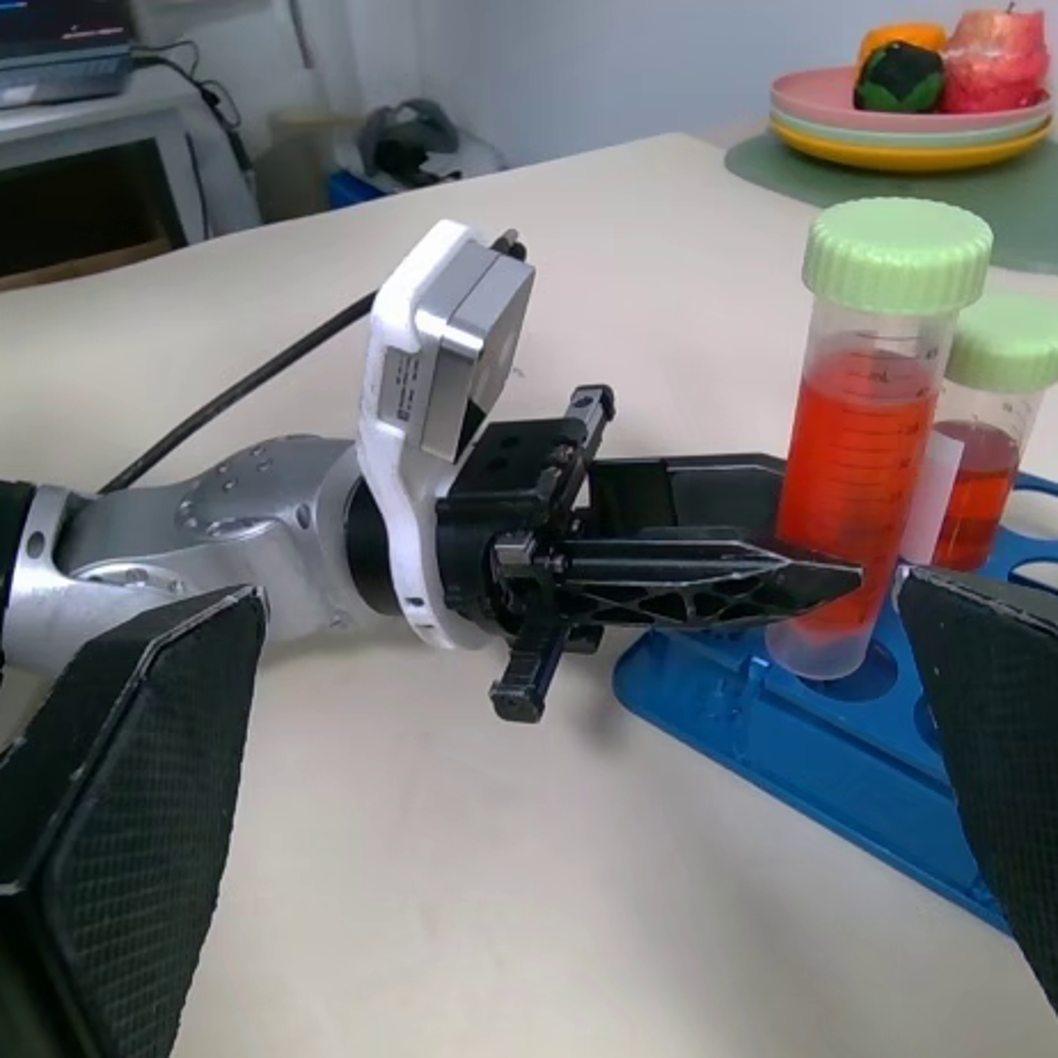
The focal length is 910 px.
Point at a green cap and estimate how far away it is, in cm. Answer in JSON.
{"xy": [908, 257], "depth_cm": 17.0}
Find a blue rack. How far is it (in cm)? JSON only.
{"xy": [846, 749], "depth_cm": 23.7}
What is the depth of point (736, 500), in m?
0.258
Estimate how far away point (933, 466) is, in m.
0.236
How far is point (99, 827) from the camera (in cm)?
6.3
